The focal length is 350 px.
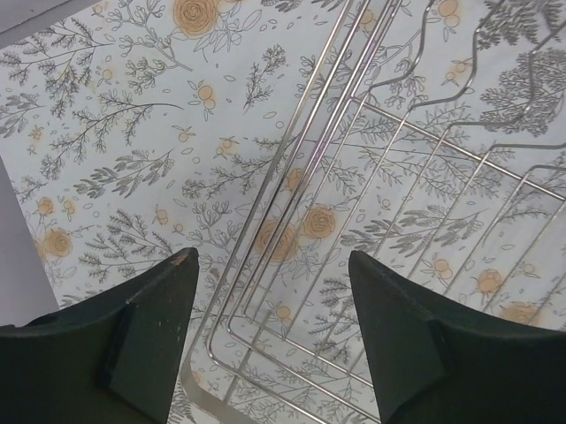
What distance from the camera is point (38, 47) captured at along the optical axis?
315 millimetres

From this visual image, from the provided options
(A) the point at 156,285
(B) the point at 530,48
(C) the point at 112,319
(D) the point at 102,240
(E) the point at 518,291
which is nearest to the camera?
(C) the point at 112,319

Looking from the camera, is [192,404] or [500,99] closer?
[500,99]

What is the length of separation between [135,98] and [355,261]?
10.14 inches

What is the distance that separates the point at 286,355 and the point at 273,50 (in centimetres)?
26.4

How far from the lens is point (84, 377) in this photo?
63mm

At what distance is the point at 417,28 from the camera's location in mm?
253

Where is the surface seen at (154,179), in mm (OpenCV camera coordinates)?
(-110, -32, 314)

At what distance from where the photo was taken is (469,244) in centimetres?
27.2

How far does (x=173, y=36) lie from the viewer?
28.9cm

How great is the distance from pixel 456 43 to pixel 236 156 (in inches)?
7.38

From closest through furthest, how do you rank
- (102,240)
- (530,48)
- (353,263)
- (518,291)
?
(353,263) < (530,48) < (518,291) < (102,240)

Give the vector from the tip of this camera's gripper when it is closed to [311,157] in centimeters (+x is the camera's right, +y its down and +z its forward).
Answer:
(3.0, -6.5, 13.4)

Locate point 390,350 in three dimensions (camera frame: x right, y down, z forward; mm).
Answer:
(32, 38, 97)

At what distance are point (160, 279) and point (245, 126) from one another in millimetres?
208

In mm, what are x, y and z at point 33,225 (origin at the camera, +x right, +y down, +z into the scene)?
(-247, 11, 349)

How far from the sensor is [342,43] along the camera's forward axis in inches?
10.43

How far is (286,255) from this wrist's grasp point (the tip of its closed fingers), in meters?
0.15

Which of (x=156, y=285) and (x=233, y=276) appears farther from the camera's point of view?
(x=233, y=276)

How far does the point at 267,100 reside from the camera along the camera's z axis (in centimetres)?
28.3

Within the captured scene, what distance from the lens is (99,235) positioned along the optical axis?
0.34m

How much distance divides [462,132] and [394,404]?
0.750 feet

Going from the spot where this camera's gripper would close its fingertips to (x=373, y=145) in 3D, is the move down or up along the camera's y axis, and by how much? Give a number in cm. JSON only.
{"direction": "up", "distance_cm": 7.3}

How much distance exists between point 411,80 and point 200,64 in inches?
6.69

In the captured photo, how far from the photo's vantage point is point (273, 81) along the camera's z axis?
0.917 ft

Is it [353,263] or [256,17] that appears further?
[256,17]

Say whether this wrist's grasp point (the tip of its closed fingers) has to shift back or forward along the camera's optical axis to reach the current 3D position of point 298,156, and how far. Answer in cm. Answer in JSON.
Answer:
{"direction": "forward", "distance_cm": 13.7}
